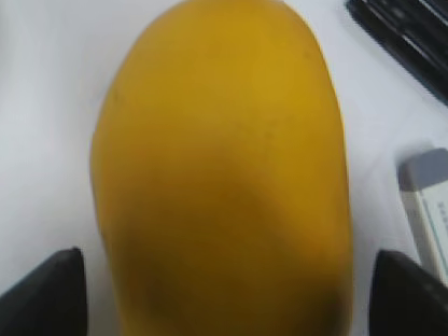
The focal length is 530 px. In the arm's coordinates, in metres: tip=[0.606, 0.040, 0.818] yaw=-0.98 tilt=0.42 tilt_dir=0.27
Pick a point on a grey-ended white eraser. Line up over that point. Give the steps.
Grey-ended white eraser: at (438, 219)
Going straight down, the gripper lands at: (227, 302)
Error right in the image ≈ 0.070 m
Error up in the image ≈ 0.015 m
Image right, in the arm's axes = (cos(yaw), sin(yaw)) = (cos(-0.98), sin(-0.98)) = (0.557, -0.830)
Image up, in the arm's axes = (-sin(yaw), cos(yaw)) = (0.830, 0.557)
Move = error right × image right + error up × image up = 0.070 × (0.557, -0.830) + 0.015 × (0.830, 0.557) = (0.051, -0.050) m
Target = tip + move = (0.606, 0.040) + (0.051, -0.050) = (0.657, -0.010) m
Distance to move = √(0.051² + (-0.050)²) = 0.071 m
Lined up before the move (within 0.02 m)? 0.071 ≥ 0.02, so no
